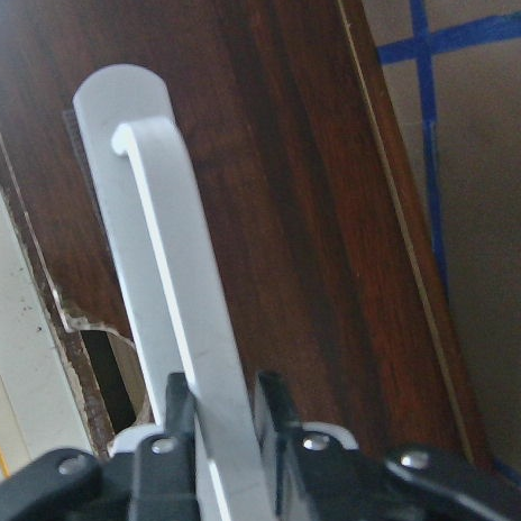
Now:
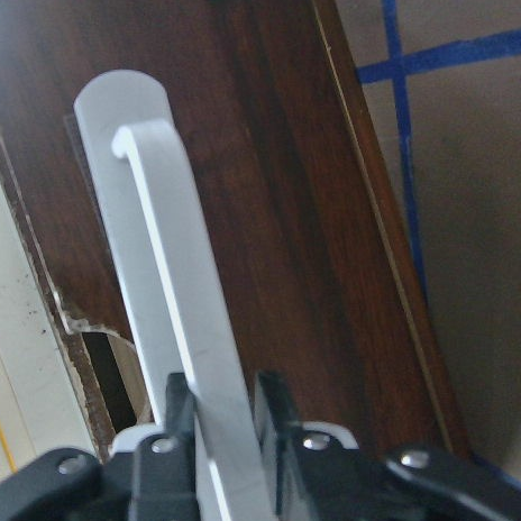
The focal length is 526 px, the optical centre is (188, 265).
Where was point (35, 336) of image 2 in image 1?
[30, 334]
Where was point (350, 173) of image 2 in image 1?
[369, 160]
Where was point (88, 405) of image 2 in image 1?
[87, 409]
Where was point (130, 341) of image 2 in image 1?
[130, 340]
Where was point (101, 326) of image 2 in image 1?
[101, 324]
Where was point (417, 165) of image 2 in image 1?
[441, 152]
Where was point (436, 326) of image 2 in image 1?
[457, 324]
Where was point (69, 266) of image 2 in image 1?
[66, 259]
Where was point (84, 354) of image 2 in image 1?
[83, 353]
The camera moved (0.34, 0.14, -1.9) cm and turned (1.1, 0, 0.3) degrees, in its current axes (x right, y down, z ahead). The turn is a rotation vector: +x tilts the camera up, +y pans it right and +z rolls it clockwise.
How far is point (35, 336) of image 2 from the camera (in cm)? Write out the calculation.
Match in image 1: (30, 334)
Lens distortion: small
Without the rotation = (30, 334) rotated by (-1.1, 0, -0.3) degrees = (30, 345)
Disparity in y = 345 - 336 = 9 px, too small to triangulate
Depth by eye: about 26.0 cm
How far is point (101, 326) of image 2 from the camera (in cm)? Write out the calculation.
Match in image 1: (101, 324)
Lens distortion: small
Without the rotation = (101, 324) rotated by (-1.1, 0, -0.3) degrees = (101, 335)
Disparity in y = 335 - 326 = 9 px, too small to triangulate
Depth by eye: about 26.2 cm
